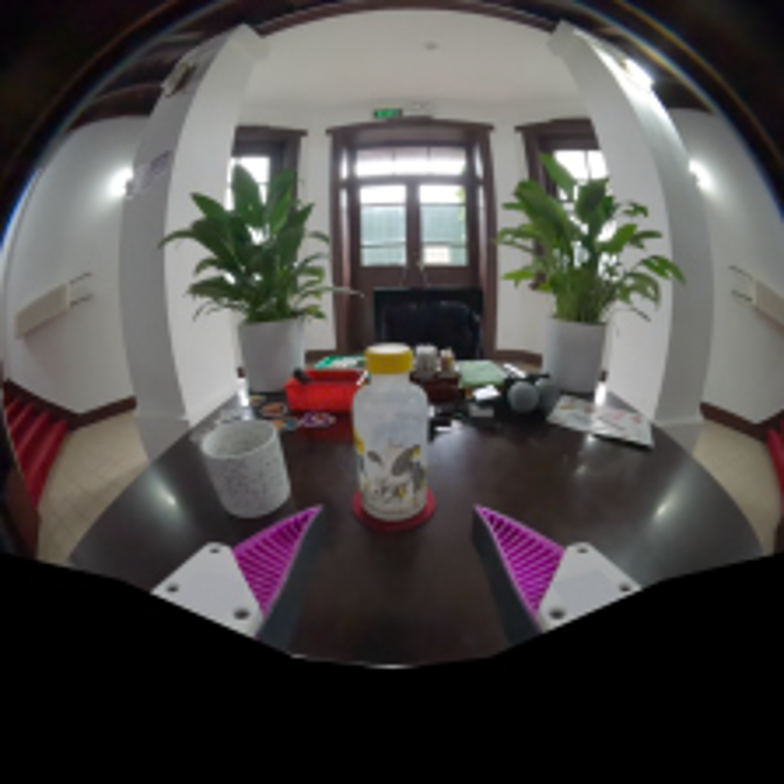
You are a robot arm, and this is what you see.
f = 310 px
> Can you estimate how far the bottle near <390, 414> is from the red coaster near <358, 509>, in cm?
12.1 centimeters
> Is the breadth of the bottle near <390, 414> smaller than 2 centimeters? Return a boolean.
false
